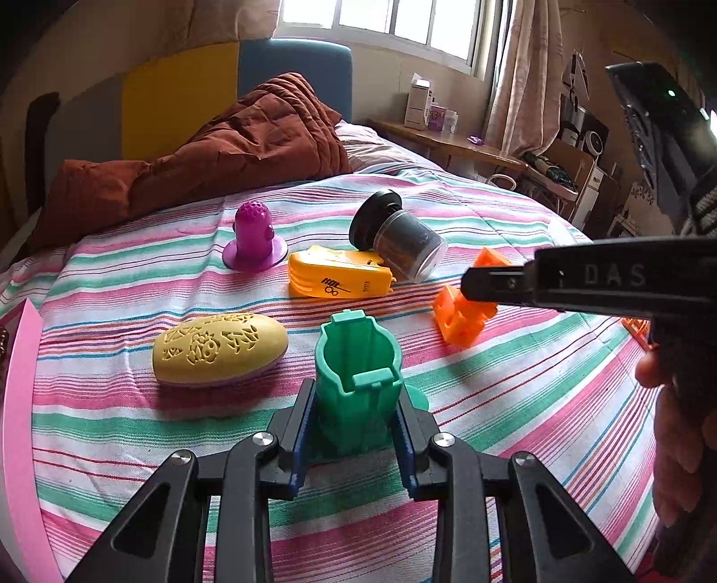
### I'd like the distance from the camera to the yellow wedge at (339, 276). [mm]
Its depth is about 176 mm.

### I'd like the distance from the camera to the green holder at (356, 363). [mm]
Its depth is about 111 mm.

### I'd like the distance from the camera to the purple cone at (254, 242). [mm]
Its depth is about 200 mm.

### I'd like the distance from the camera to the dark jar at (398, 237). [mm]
Its depth is about 194 mm.

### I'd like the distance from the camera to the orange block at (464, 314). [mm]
Its depth is about 151 mm.

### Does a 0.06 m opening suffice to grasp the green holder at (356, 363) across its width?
Yep

